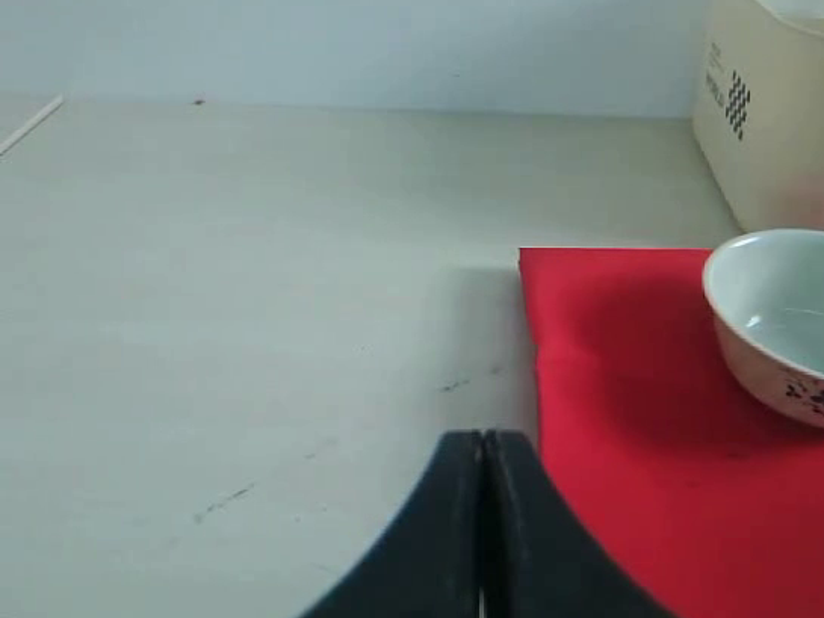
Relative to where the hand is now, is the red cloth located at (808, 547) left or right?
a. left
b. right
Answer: b
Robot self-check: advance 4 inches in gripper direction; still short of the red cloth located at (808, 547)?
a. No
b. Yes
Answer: b
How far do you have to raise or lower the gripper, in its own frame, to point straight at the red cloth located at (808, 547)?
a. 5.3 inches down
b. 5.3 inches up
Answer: a
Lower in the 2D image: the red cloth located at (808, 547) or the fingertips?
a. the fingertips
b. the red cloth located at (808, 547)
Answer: b
